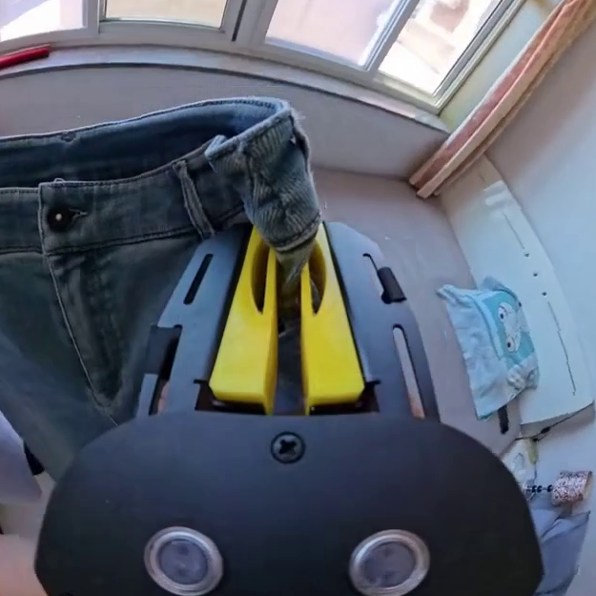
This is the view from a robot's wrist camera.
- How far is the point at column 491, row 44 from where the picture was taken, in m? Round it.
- 1.0 m
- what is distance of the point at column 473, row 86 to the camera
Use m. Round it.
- 1.3 m
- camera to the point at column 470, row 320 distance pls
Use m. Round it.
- 1.5 m
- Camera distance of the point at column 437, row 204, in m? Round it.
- 2.0 m
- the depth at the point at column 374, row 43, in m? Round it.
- 1.1 m
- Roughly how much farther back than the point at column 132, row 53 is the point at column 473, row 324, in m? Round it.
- 0.8 m
